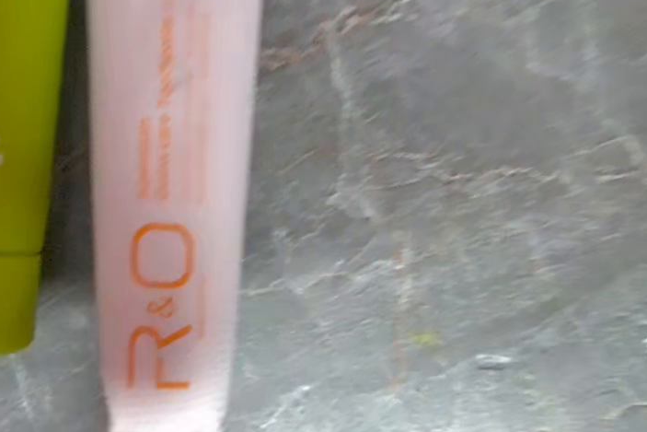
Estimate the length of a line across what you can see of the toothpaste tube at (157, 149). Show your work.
True size ≈ 3.9 cm
Edges: (91, 145), (249, 155)
Apparent size = √((249 − 91)² + (155 − 145)²) = 158 px
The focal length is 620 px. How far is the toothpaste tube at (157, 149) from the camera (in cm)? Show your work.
Depth = focal length × true size ÷ apparent size = 620 × 3.9 ÷ 158 = 15.3 cm
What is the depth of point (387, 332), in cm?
17.3
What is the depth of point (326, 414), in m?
0.175
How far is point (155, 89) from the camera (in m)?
0.148
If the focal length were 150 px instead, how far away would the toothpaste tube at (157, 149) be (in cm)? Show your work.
Depth = focal length × true size ÷ apparent size = 150 × 3.9 ÷ 158 = 3.7 cm
